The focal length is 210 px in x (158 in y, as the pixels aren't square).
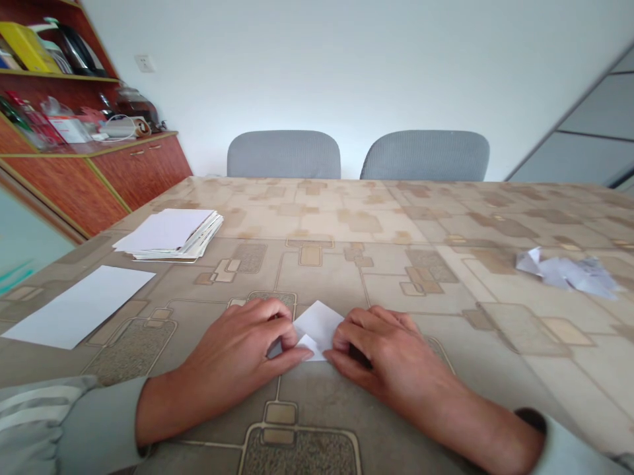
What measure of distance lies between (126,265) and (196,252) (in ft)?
0.379

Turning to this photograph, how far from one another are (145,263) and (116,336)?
0.482ft

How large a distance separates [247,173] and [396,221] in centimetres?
51.2

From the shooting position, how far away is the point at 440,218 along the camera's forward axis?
1.642ft

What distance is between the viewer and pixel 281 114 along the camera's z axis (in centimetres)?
150.4

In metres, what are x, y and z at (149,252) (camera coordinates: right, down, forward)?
(-0.256, 0.030, 0.293)

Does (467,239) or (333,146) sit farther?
(333,146)

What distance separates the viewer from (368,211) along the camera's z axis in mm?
509

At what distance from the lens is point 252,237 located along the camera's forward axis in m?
0.398

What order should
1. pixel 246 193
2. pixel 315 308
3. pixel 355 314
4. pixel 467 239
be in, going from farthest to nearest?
pixel 246 193 > pixel 467 239 > pixel 315 308 > pixel 355 314

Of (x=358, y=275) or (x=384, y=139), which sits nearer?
(x=358, y=275)

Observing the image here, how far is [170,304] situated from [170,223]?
193 mm

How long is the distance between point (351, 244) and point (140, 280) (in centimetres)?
35.0

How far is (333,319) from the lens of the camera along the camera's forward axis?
10.13 inches

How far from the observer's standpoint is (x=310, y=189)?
0.616m

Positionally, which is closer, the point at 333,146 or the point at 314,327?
the point at 314,327

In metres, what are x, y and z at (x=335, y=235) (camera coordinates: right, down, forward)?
(0.035, -0.005, 0.417)

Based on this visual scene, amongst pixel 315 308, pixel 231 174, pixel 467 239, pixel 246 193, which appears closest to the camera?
pixel 315 308

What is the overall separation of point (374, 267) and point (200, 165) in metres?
1.929

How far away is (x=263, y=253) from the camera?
14.08 inches

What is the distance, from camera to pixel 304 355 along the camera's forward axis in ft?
0.695

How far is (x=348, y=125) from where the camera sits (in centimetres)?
144.1

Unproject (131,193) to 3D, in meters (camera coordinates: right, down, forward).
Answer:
(-1.033, -0.329, 1.054)
